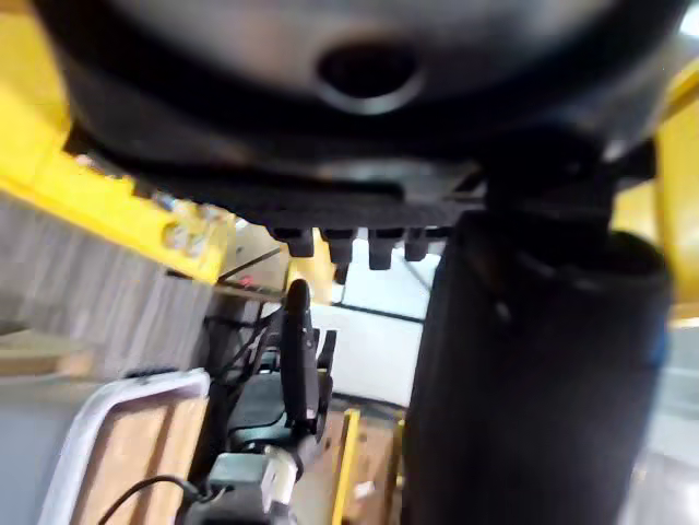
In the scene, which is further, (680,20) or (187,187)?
(187,187)

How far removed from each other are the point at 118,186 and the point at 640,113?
1.024m

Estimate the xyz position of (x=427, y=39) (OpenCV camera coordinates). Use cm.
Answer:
(0.8, -2.9, 3.9)

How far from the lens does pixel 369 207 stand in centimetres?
7.1

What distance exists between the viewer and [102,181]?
30.09 inches

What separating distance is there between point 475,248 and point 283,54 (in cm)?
3.9

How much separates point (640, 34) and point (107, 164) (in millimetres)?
79

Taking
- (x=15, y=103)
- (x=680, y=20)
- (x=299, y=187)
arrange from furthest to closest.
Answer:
1. (x=15, y=103)
2. (x=299, y=187)
3. (x=680, y=20)

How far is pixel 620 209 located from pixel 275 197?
20.04 inches

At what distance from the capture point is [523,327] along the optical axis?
0.154 ft

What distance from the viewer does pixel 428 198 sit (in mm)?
60

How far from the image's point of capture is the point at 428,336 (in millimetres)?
66

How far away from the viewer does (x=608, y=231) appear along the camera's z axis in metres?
0.051

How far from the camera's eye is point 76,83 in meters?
0.044

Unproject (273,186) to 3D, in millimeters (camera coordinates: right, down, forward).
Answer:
(-17, -18, 61)

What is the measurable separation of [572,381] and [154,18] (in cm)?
7.1

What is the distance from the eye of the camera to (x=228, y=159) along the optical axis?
0.175 ft

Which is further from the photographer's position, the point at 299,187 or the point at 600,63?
the point at 299,187

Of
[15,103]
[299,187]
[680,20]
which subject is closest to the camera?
[680,20]

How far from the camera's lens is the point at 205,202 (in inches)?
2.69

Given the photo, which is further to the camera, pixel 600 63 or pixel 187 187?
pixel 187 187

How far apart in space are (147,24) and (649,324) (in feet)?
0.240

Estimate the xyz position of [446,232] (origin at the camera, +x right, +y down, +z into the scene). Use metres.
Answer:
(0.026, -0.015, 0.101)
